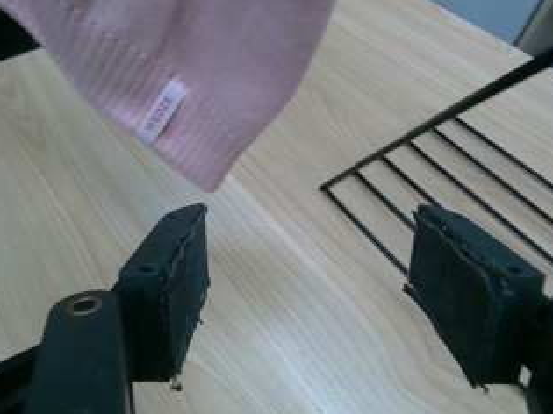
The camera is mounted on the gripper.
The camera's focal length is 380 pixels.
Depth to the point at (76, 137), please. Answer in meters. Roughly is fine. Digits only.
0.33
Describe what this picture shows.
A pink knitted item with a small white label and a black wire rack are seen above a light wood-look surface, with the dark jaws of a gripper in the foreground.
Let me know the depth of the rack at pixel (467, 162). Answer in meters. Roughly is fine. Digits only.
0.33
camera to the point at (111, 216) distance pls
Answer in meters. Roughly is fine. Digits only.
0.28
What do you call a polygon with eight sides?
An octagon
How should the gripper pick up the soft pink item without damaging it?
Pinch a fold gently, without snagging it.
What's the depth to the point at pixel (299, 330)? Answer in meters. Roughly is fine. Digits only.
0.24
